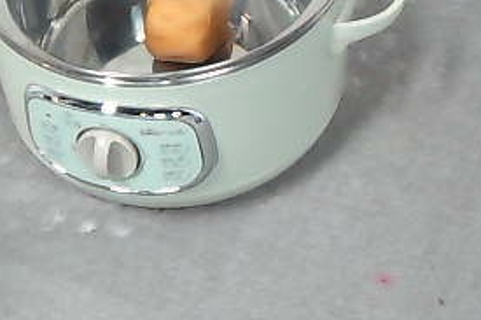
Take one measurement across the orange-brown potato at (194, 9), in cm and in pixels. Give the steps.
True span ≈ 5.9 cm
Edge pixels: (146, 9), (231, 9)
Span in pixels = 231 - 146 = 85 px
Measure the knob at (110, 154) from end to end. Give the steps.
True span ≈ 3.8 cm
Edge pixels: (86, 131), (131, 175)
Span in pixels = √((131 - 86)² + (175 - 131)²) = 63 px
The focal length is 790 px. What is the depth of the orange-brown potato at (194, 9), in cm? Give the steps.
Distance from the camera = focal length · true span / span in pixels = 790 · 5.9 / 85 = 54.8 cm
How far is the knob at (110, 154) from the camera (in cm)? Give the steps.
Distance from the camera = focal length · true span / span in pixels = 790 · 3.8 / 63 = 47.7 cm
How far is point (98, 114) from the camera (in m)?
0.45
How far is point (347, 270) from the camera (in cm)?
50.9
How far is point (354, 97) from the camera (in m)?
0.59
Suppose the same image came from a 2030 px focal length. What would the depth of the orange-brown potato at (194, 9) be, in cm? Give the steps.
Distance from the camera = focal length · true span / span in pixels = 2030 · 5.9 / 85 = 140.9 cm
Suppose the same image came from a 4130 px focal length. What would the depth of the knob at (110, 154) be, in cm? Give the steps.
Distance from the camera = focal length · true span / span in pixels = 4130 · 3.8 / 63 = 249.1 cm
